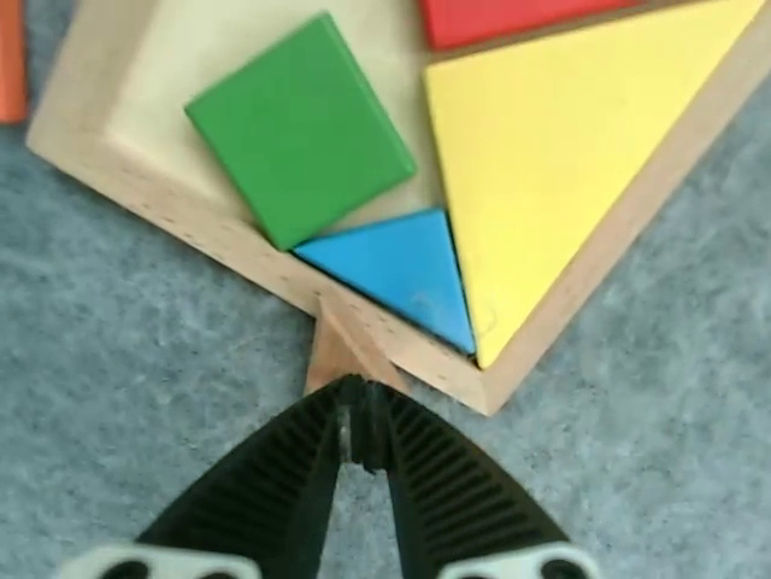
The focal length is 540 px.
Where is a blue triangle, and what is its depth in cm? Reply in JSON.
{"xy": [400, 262], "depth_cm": 11.9}
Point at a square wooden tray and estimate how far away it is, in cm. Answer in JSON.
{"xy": [111, 126], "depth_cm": 11.3}
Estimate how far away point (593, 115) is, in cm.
11.0
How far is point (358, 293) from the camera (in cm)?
12.4
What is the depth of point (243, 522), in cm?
8.2
